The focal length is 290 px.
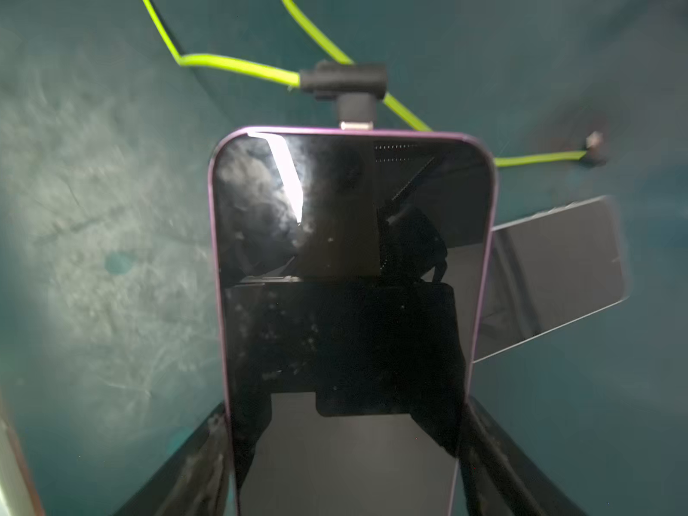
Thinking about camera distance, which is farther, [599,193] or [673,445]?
[673,445]

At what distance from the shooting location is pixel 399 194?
78 mm

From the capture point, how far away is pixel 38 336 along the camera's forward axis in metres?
0.125

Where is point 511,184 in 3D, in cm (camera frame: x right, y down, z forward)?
(11.5, -4.8, 20.2)

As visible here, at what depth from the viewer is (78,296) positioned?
12.9 cm

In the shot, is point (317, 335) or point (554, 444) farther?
point (554, 444)

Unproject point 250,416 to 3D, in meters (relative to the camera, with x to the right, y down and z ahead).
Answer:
(-0.028, 0.043, 0.085)

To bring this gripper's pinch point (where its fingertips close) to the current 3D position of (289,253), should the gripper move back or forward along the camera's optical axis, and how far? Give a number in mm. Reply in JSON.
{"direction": "back", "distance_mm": 18}

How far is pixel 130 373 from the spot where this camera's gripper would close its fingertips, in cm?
10.8

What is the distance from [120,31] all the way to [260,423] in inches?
6.82

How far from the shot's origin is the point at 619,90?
0.234m

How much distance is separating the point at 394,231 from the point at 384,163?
17 millimetres

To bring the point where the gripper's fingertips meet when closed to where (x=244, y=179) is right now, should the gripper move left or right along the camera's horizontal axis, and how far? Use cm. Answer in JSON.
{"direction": "left", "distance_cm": 2.4}

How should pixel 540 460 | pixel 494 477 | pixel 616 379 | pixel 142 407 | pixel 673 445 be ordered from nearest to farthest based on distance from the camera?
pixel 494 477
pixel 142 407
pixel 540 460
pixel 616 379
pixel 673 445

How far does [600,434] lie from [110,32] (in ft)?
1.288

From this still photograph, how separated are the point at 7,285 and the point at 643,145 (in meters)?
0.424

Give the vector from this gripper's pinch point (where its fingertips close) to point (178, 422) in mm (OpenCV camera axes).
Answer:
(-80, 26, 46)

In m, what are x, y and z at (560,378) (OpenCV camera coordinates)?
(0.157, 0.082, 0.216)

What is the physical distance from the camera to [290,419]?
0.283 ft

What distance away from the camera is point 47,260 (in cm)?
12.6

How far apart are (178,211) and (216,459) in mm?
105

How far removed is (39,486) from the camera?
0.411ft

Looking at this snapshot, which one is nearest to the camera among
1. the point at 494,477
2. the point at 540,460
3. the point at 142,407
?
the point at 494,477

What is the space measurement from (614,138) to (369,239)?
0.272 m

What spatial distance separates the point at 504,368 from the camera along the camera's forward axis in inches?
7.90

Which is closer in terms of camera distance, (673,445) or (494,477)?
(494,477)

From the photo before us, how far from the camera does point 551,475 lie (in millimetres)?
214
